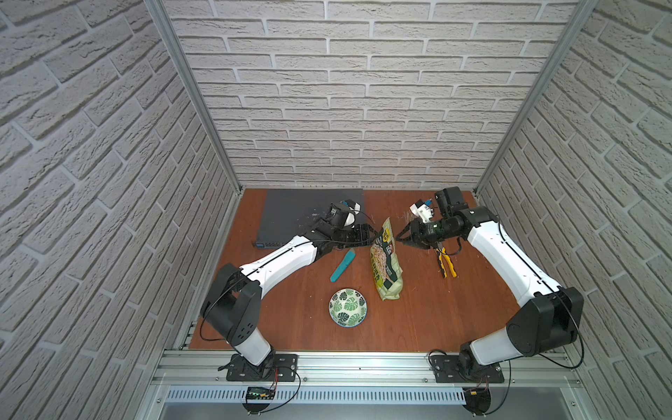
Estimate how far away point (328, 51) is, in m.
0.808
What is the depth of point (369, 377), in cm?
74.4
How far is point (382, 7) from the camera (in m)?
0.719
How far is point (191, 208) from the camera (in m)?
0.904
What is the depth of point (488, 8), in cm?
72.2
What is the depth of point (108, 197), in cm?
58.0
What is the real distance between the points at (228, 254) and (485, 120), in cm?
114.4
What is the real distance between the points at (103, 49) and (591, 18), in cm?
124.3
